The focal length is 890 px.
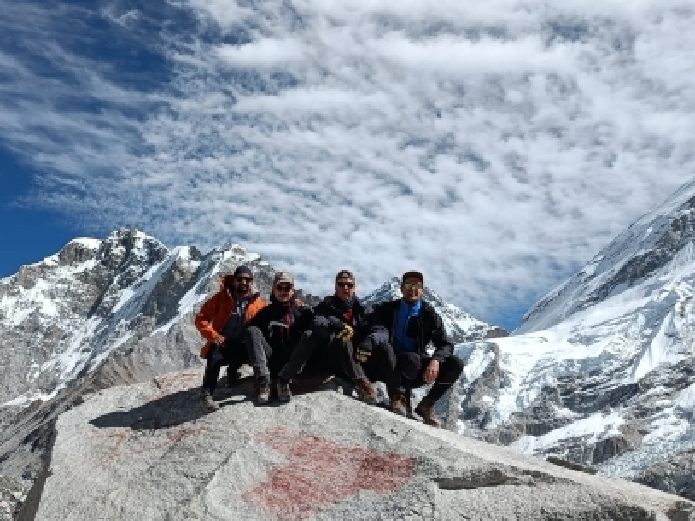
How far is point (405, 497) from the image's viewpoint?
7.22 metres

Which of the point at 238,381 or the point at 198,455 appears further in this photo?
the point at 238,381

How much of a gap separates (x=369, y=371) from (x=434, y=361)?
0.73 m

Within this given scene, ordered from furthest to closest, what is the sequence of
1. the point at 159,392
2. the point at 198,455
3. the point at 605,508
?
the point at 159,392 → the point at 198,455 → the point at 605,508

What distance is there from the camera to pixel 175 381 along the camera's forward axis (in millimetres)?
10401

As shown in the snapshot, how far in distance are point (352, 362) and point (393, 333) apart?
868 millimetres

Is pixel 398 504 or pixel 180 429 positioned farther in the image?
pixel 180 429

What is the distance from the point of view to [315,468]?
785 cm

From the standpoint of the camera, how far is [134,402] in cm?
1000

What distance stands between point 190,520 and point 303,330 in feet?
8.93

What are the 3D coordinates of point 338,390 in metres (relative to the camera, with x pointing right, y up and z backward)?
(-0.09, -1.41, -9.57)

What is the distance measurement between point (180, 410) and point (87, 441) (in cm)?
102

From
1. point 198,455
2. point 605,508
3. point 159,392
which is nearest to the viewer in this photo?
point 605,508

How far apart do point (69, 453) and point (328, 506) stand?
10.4 feet

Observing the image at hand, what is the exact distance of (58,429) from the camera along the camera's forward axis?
9.65 m

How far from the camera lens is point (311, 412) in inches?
345

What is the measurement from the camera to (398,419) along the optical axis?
8431 mm

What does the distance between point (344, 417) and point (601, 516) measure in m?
2.68

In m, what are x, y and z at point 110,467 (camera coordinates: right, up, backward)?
(-2.34, -2.04, -8.52)

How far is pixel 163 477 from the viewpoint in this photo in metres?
8.08

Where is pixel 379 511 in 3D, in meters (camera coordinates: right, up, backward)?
(0.26, -2.05, -7.14)

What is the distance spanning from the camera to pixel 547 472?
24.4 ft
